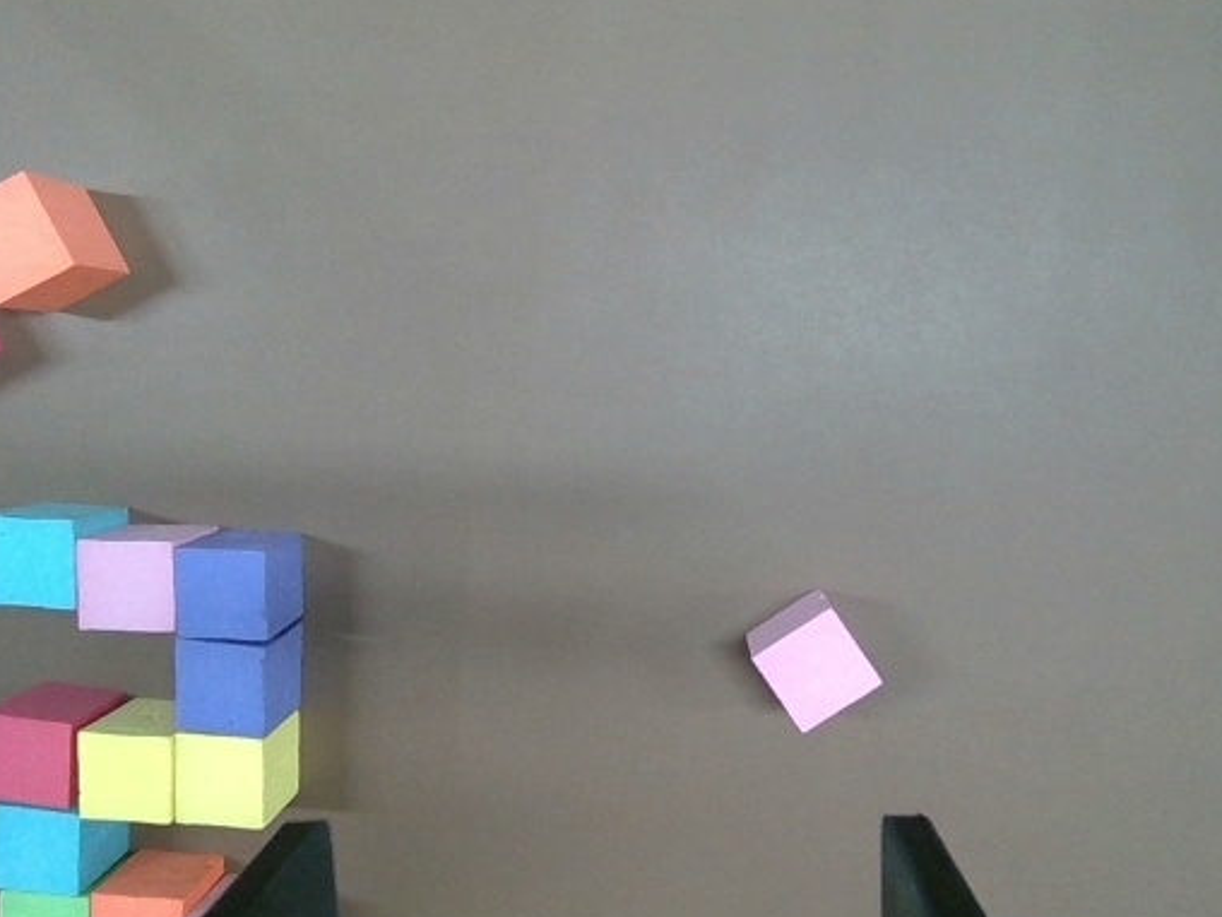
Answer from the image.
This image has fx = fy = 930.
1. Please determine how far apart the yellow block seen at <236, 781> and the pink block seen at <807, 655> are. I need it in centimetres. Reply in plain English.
~37.6 centimetres
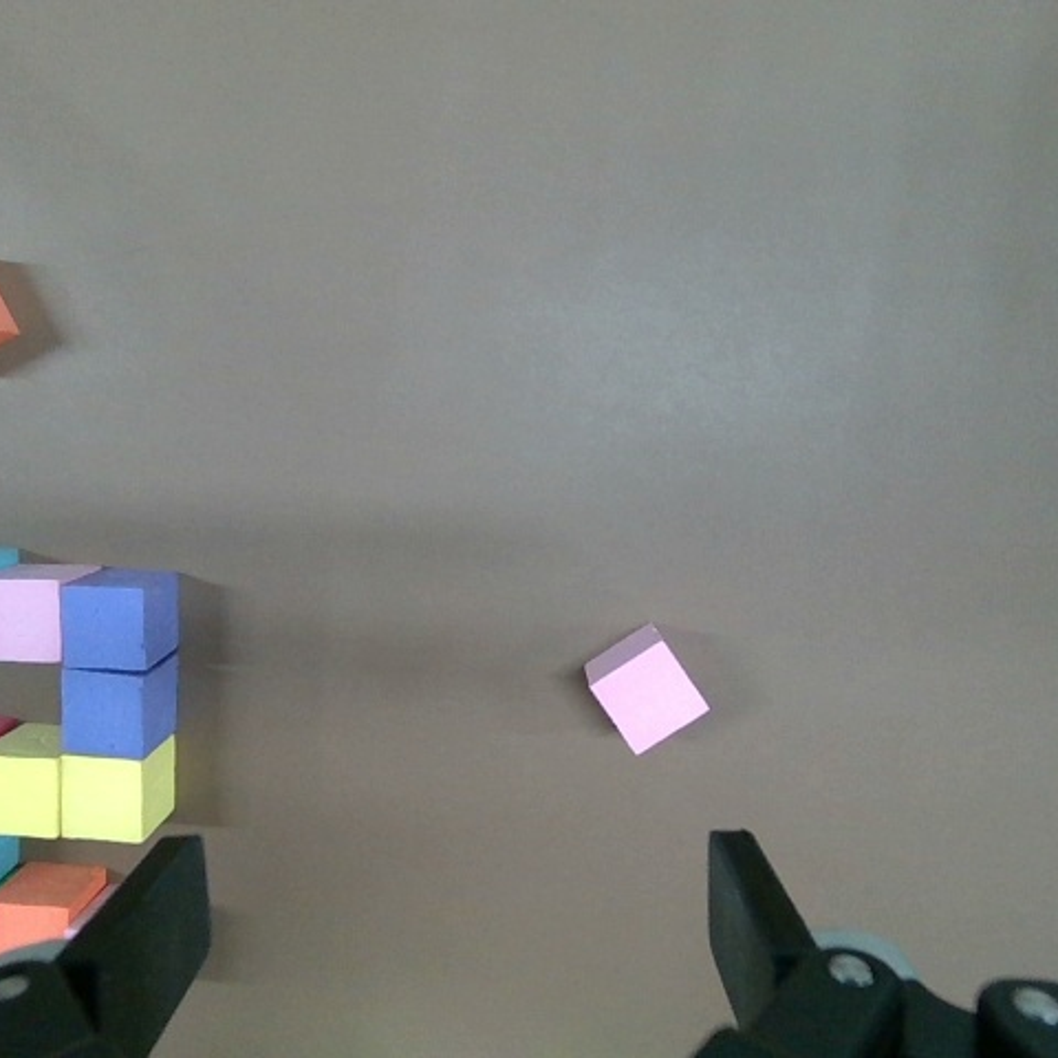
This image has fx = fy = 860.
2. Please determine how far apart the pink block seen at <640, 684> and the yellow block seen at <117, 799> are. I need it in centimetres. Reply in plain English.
~37.6 centimetres
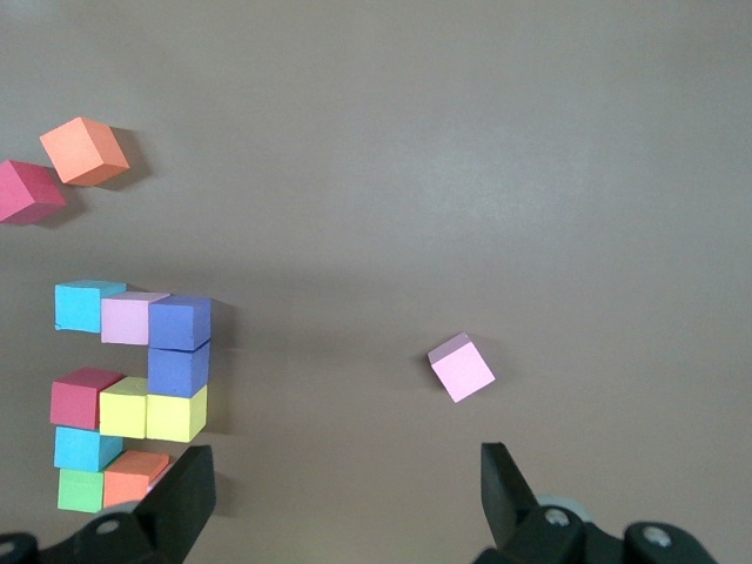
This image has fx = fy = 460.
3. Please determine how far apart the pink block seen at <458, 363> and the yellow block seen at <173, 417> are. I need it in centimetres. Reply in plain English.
~38.1 centimetres
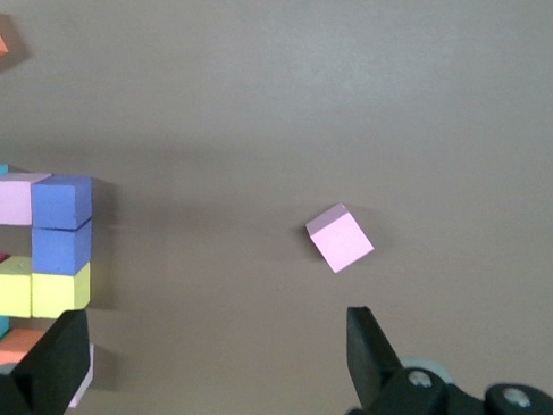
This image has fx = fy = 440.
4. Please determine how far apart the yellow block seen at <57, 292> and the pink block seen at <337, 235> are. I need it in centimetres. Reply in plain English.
~38.0 centimetres
